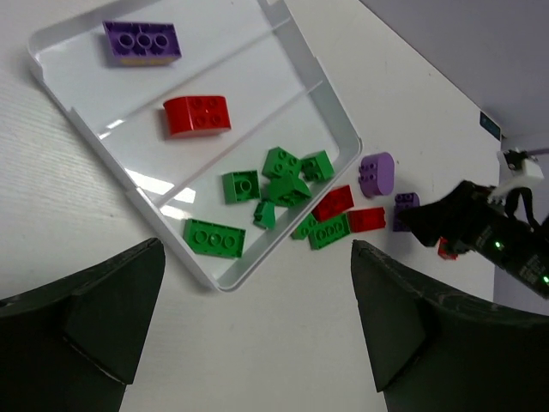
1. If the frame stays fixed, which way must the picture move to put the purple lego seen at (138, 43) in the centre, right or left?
Right.
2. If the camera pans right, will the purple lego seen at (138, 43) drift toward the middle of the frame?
No.
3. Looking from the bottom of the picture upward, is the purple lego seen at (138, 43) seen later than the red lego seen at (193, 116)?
Yes.
